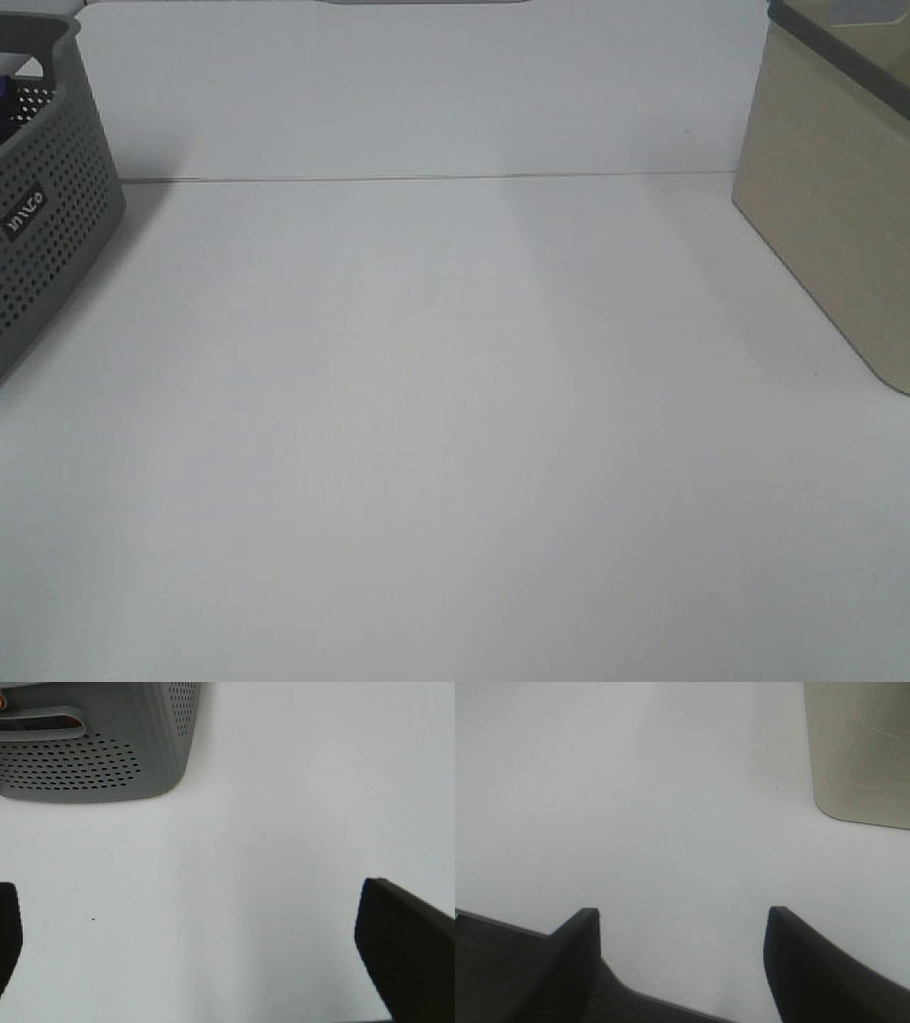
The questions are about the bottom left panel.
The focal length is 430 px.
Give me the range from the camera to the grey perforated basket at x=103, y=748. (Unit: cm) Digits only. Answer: 38.9
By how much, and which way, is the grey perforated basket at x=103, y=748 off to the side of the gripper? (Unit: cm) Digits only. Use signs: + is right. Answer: -7.3
